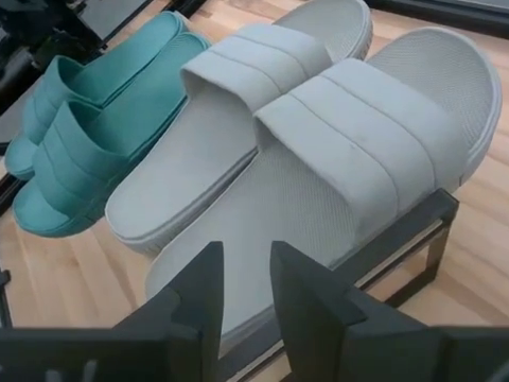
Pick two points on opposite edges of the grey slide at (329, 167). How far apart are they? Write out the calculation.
Physical size ≈ 24.8 cm
Opposite edges: (148, 295), (486, 59)
Size in the image = √((486 - 148)² + (295 - 59)²) = 412 px
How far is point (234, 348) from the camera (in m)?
0.181
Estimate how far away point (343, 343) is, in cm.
6.0
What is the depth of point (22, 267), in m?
0.603
